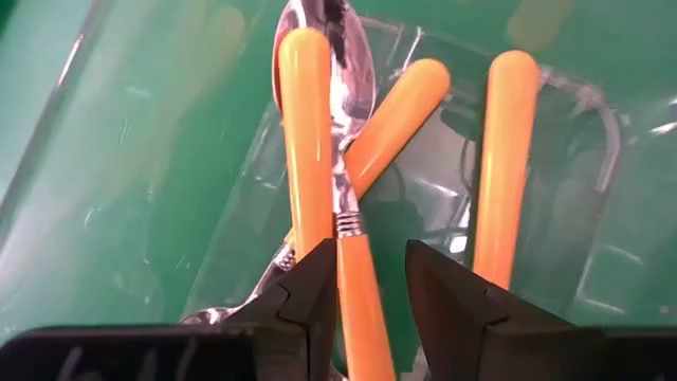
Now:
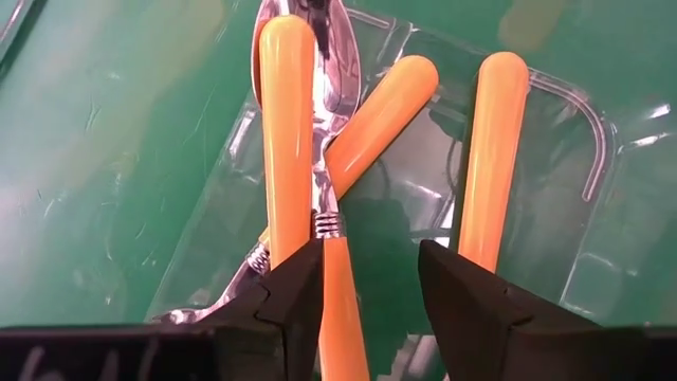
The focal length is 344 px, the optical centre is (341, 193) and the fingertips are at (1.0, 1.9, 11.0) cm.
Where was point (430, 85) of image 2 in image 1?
[441, 87]
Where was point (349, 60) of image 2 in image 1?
[364, 68]
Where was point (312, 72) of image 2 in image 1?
[329, 80]
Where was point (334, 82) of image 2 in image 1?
[351, 88]
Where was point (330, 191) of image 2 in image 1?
[350, 191]
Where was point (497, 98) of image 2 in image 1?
[507, 97]
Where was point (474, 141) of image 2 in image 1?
[486, 139]
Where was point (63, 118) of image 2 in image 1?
[101, 134]
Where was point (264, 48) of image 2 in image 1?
[284, 59]
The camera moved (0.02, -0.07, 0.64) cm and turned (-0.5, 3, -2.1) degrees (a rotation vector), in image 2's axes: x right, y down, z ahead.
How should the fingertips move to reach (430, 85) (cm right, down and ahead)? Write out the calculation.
Same point in image 1: (441, 87)
Lens distortion: small
Corrected for the turn = (441, 87) rotated by (0.5, -3, 2.1) degrees = (426, 89)
Parallax in x = 426 - 430 = -4 px, too small to triangulate
Depth by eye ≈ 11.9 cm
Right of the camera = (x - centre x) * depth / focal length = (430 - 341) * 11.9 / 344 = 3.1 cm
Down from the camera = (y - centre y) * depth / focal length = (85 - 193) * 11.9 / 344 = -3.7 cm
From the fingertips = (right, down, depth) - fingertips = (3.1, -3.7, 11.9) - (1.0, 1.9, 11.0) = (2.1, -5.6, 0.9) cm
Would closing now pinch that exact spot? no
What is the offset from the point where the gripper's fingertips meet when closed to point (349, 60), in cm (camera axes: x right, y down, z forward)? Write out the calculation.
Same point in image 1: (364, 68)
Lens distortion: small
Corrected for the turn = (364, 68) rotated by (0.5, -3, 2.1) degrees = (351, 66)
Parallax in y = 66 - 60 = 6 px, too small to triangulate
Depth by eye ≈ 11.8 cm
Right of the camera = (x - centre x) * depth / focal length = (349 - 341) * 11.8 / 344 = 0.3 cm
Down from the camera = (y - centre y) * depth / focal length = (60 - 193) * 11.8 / 344 = -4.6 cm
From the fingertips = (right, down, depth) - fingertips = (0.3, -4.6, 11.8) - (1.0, 1.9, 11.0) = (-0.7, -6.5, 0.8) cm
Would closing now pinch that exact spot? no
